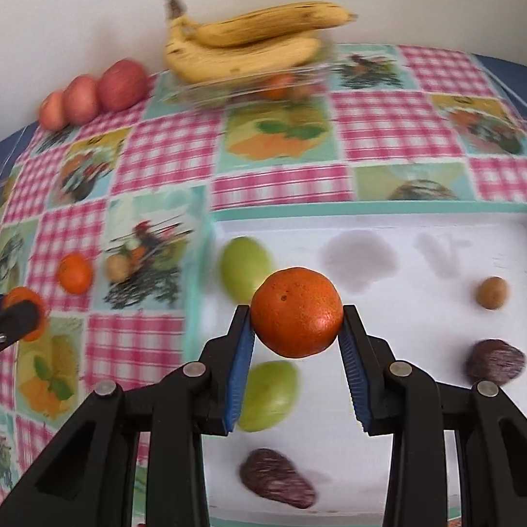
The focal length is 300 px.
Operator: Suppose you skip the small brown round fruit at pixel x=492, y=294 except when it is farther from the camera than the orange at pixel x=295, y=307. Do you skip the small brown round fruit at pixel x=492, y=294?
(A) no
(B) yes
Robot: (A) no
Operator: If you cut the photo vertically between the orange at pixel x=295, y=307 and the small brown round fruit at pixel x=492, y=294, would the small brown round fruit at pixel x=492, y=294 be on the right-hand piece?
(A) yes
(B) no
Robot: (A) yes
Operator: If the orange at pixel x=295, y=307 were nudged slightly to the left from the camera's view, would the orange at pixel x=295, y=307 and the small brown round fruit at pixel x=492, y=294 end up closer together or further apart?
(A) closer together
(B) further apart
Robot: (B) further apart
Operator: Would tapping the tray at pixel x=427, y=255 from the right move it closer to the middle of the image?
(A) no
(B) yes
Robot: (B) yes
